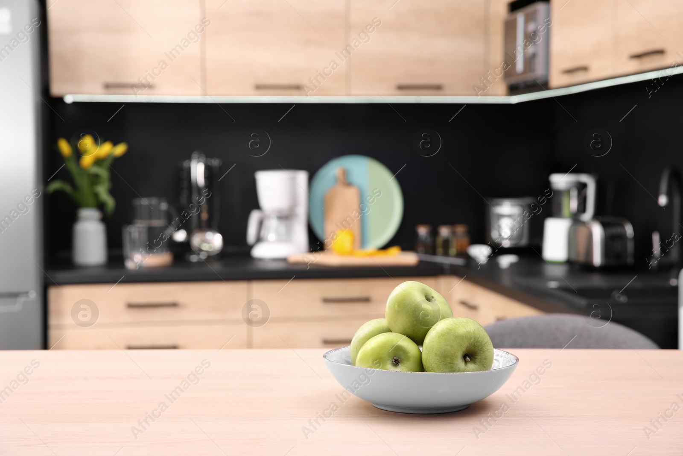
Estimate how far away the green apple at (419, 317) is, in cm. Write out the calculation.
Endpoints: (391, 331), (436, 291)
Real span ≈ 6.8 cm
Span in pixels = sqrt((436 - 391)^2 + (331 - 291)^2) = 60 px
Focal length ≈ 690 px
Distance from the camera = focal length * real span / span in pixels = 690 * 6.8 / 60 = 78.2 cm
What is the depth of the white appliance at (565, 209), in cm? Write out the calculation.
Endpoints: (574, 173), (564, 262)
Real span ≈ 35.4 cm
Span in pixels = sqrt((574 - 564)^2 + (262 - 173)^2) = 90 px
Distance from the camera = focal length * real span / span in pixels = 690 * 35.4 / 90 = 271.4 cm
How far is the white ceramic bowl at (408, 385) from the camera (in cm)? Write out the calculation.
Endpoints: (323, 359), (517, 362)
Real span ≈ 21.6 cm
Span in pixels = sqrt((517 - 323)^2 + (362 - 359)^2) = 194 px
Distance from the camera = focal length * real span / span in pixels = 690 * 21.6 / 194 = 76.8 cm
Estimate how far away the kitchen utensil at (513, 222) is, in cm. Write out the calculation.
Endpoints: (510, 198), (510, 247)
Real span ≈ 22.2 cm
Span in pixels = 247 - 198 = 49 px
Distance from the camera = focal length * real span / span in pixels = 690 * 22.2 / 49 = 312.6 cm
